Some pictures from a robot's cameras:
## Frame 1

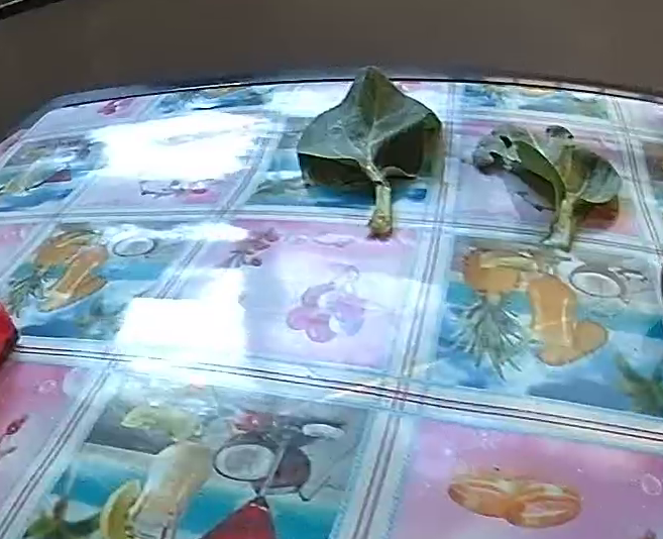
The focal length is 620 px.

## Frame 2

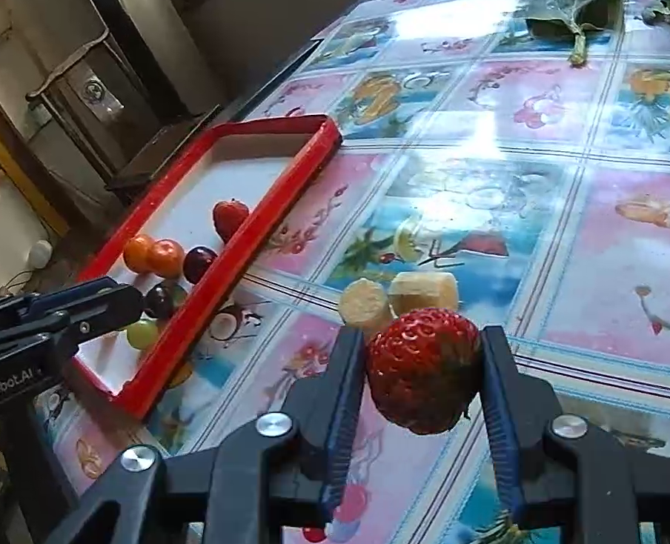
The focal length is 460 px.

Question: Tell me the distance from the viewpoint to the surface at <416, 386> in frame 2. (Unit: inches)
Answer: 4.0 inches.

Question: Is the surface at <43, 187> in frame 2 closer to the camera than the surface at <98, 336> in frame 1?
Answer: Nope.

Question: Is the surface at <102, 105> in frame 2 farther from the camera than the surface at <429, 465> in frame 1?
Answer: Yep.

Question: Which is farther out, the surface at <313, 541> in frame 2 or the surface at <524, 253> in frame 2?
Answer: The surface at <524, 253> in frame 2.

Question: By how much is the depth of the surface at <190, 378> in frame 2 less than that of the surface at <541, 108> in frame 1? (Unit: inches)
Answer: 7.2 inches.

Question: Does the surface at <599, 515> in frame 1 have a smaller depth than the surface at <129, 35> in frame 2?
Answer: Yep.

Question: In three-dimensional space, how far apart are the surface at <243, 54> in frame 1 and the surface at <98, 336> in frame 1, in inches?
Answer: 42.9 inches.

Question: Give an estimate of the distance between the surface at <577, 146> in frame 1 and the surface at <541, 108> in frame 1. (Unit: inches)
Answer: 2.5 inches.

